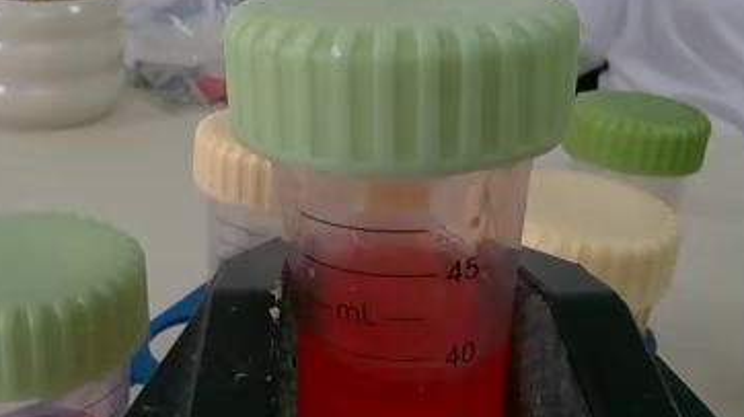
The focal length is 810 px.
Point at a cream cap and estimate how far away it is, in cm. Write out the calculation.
Pixel: (235, 177)
Edges: (198, 129), (264, 213)
Size in the image = sqrt((264 - 198)**2 + (213 - 129)**2) = 107 px
Physical size ~ 2.2 cm
Depth = focal length * physical size / size in the image = 810 * 2.2 / 107 = 16.7 cm
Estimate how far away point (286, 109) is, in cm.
7.3
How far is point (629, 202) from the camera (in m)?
0.146
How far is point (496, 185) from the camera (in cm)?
7.8
